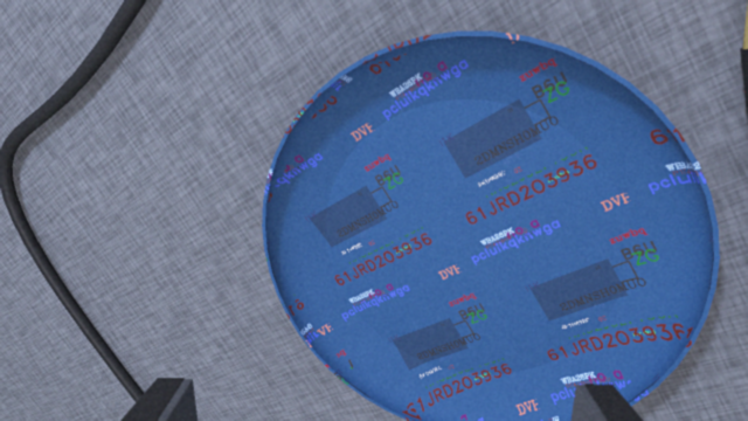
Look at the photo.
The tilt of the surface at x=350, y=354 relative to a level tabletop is 30 deg.
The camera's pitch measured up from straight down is 28 deg.
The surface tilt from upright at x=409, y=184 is 90 deg.
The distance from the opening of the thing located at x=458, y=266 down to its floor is 15 millimeters.
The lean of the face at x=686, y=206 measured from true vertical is 55 deg.
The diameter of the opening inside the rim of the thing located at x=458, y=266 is 170 millimeters.
